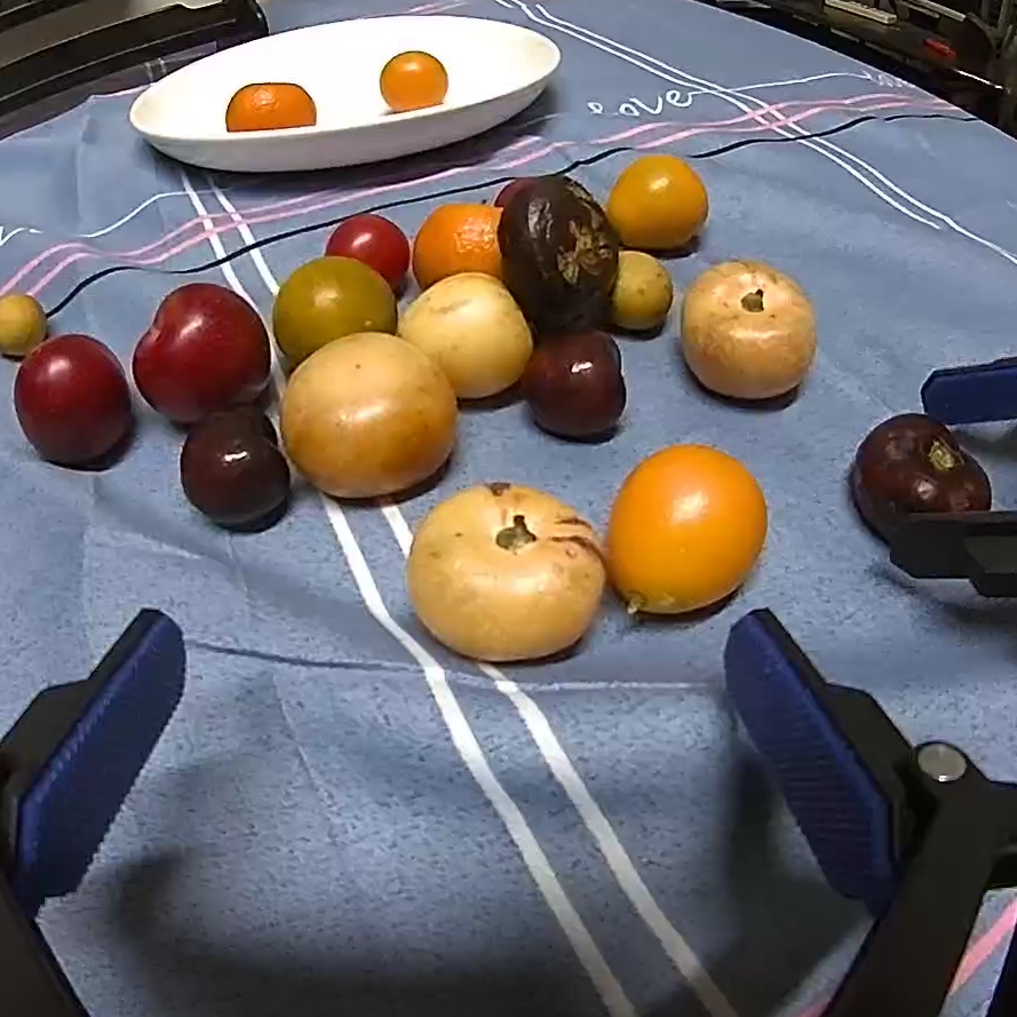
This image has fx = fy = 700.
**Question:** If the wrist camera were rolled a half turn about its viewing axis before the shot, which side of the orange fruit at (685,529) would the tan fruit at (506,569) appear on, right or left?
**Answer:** Right

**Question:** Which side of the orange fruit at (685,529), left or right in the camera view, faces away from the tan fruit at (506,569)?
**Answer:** Right

